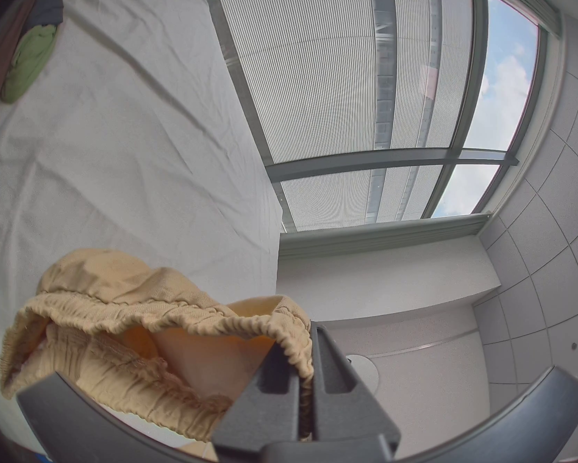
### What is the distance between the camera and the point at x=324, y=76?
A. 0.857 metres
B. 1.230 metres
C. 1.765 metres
A.

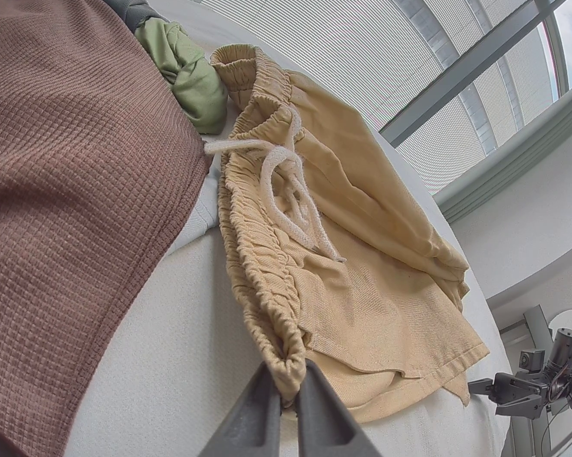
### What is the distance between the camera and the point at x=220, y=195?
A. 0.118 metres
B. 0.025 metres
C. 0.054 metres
A.

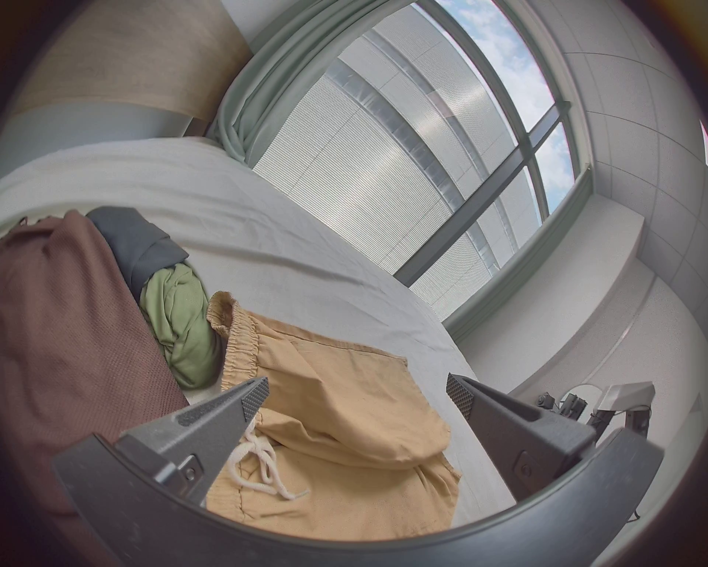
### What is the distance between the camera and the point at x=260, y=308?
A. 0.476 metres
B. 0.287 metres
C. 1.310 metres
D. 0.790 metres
B.

